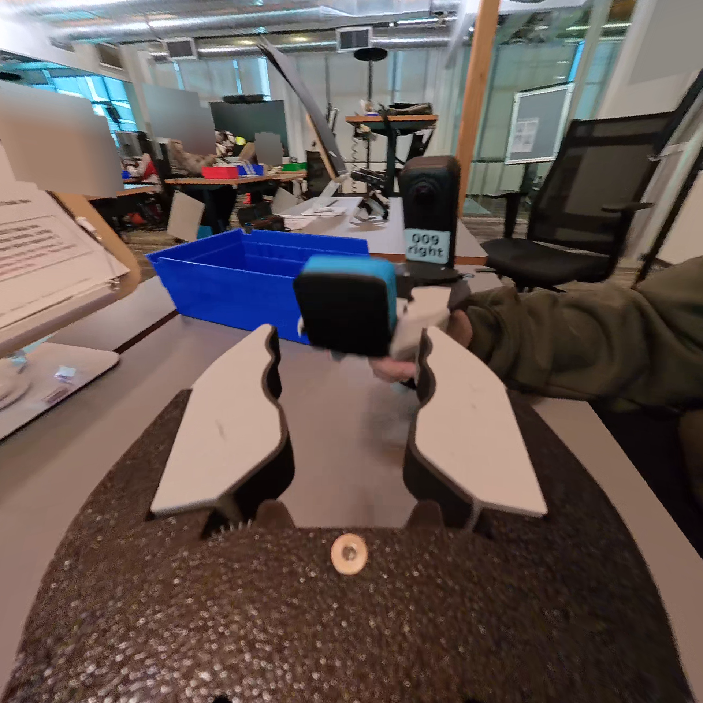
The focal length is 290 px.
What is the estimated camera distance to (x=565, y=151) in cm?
147.9

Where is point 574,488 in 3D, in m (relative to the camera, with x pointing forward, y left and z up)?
(0.063, -0.047, -0.029)

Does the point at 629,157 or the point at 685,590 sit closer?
the point at 685,590

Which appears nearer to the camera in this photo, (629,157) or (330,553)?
(330,553)

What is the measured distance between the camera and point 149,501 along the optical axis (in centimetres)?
6.0

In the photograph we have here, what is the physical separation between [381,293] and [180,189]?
383.2cm

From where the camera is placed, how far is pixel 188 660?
3.9 centimetres

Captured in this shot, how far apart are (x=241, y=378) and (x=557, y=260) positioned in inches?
65.51

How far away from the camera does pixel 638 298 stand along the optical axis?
0.326m

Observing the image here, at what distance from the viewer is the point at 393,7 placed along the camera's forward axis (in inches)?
175.16

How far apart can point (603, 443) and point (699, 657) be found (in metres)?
0.146

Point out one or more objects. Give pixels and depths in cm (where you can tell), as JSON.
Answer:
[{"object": "blue bin", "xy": [236, 289], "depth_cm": 40.5}, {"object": "wooden post", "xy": [476, 95], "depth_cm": 309.1}, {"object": "black mesh chair", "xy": [594, 197]}, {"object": "grey table", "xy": [341, 437], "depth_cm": 28.2}]

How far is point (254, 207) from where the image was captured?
0.857 metres

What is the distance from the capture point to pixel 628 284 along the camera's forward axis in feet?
8.154

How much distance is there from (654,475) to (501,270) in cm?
132.8

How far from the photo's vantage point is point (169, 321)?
490 millimetres

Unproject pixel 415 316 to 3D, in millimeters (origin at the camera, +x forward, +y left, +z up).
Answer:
(171, -37, 20)

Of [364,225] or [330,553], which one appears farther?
[364,225]
